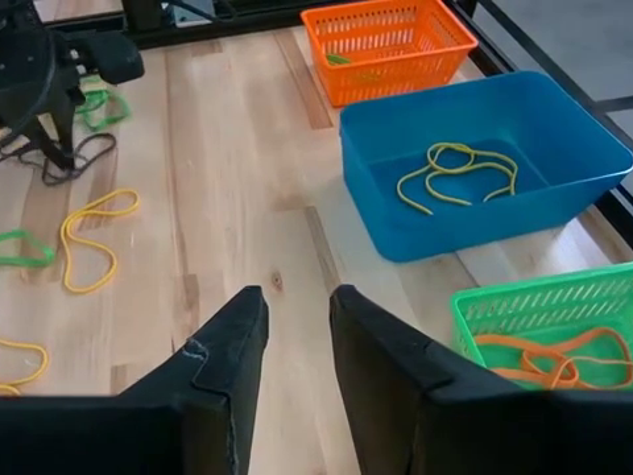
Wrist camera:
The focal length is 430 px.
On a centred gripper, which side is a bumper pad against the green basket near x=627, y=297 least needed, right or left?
left
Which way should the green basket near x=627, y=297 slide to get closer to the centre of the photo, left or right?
left
